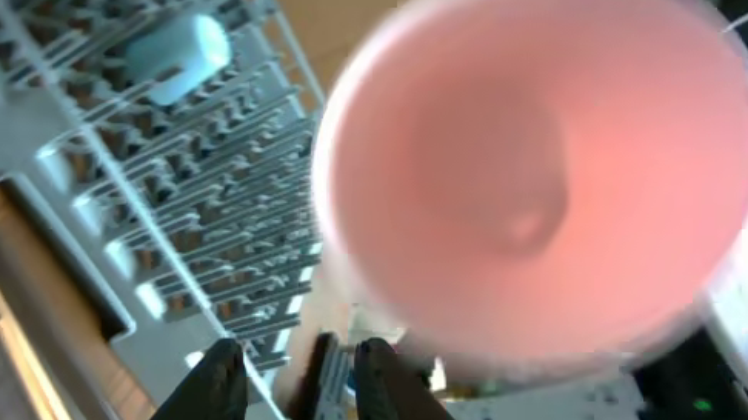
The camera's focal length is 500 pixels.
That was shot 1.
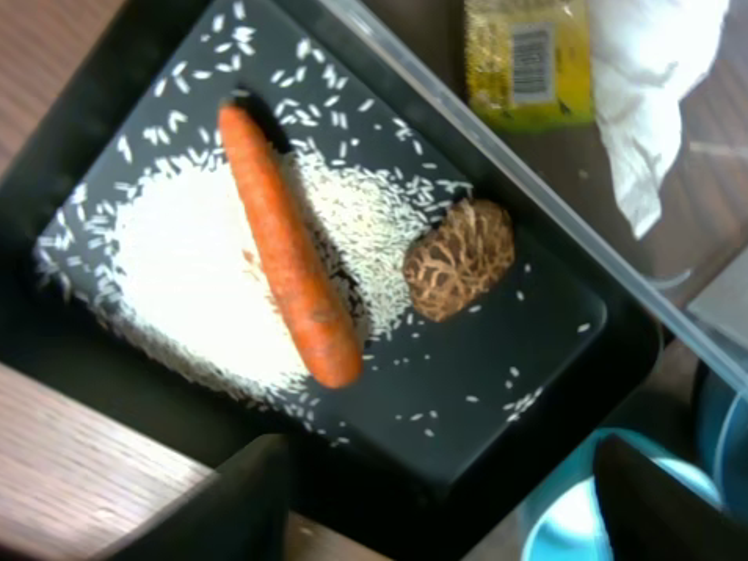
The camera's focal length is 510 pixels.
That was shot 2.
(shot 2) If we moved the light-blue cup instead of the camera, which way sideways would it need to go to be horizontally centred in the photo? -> left
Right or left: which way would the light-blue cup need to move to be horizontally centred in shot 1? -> right
